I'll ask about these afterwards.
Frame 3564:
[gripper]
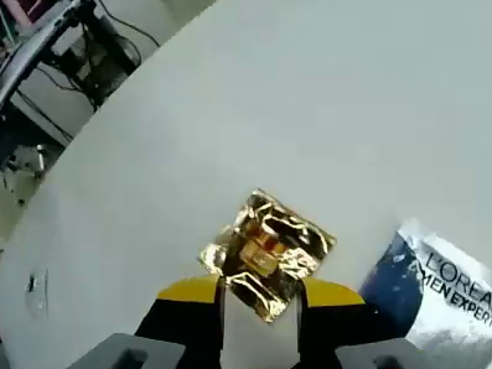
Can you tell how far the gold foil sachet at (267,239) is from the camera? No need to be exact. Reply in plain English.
The gold foil sachet at (267,239) sits 15 cm from the camera.
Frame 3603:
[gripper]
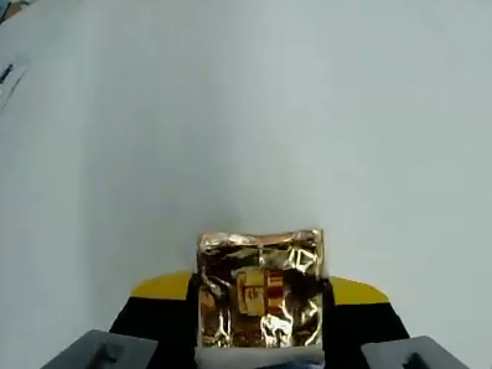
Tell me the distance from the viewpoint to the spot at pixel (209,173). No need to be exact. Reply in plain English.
Along the camera's viewing axis, the spot at pixel (209,173) is 14 cm out.
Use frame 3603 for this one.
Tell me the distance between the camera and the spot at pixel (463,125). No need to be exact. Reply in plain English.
The range from the camera to the spot at pixel (463,125) is 14 cm.
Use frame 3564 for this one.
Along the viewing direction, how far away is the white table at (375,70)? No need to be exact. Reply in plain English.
Looking through the camera, the white table at (375,70) is about 19 cm away.
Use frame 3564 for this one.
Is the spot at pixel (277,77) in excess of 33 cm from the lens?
No
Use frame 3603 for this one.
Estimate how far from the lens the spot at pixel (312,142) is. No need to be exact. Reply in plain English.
The camera sees the spot at pixel (312,142) at a depth of 14 cm.
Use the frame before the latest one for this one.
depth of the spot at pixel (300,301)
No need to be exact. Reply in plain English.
The spot at pixel (300,301) has a depth from the camera of 10 cm.
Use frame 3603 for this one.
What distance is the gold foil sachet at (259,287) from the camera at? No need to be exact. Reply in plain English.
The estimated depth of the gold foil sachet at (259,287) from the camera is 13 cm.
